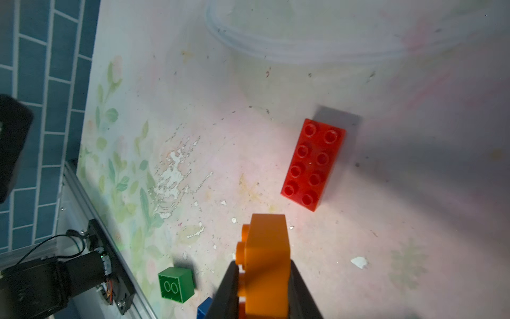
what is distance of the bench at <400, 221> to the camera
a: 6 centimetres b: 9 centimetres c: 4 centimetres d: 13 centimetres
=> d
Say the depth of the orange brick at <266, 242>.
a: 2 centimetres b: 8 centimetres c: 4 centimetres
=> b
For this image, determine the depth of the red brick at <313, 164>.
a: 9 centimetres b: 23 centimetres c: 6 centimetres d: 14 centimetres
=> d
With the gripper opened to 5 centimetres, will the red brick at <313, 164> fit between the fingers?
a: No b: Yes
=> b
